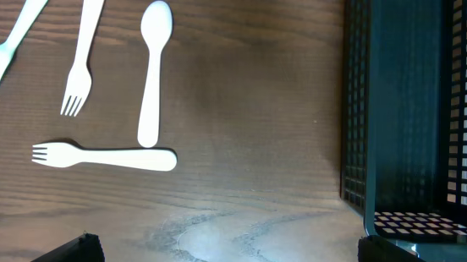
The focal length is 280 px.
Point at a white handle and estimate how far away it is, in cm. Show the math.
Location: (157, 160)
Endpoints: (81, 160), (176, 160)
Size in the image = 176 - 81 = 95 px
Real size: about 10.4 cm
Distance = focal length * real size / size in the image = 280 * 10.4 / 95 = 30.7 cm
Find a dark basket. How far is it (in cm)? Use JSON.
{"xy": [419, 135], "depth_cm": 29.6}
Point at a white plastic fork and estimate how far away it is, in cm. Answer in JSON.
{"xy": [80, 81], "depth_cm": 29.9}
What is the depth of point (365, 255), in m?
0.089
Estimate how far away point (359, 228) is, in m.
0.300
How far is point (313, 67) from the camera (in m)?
0.299
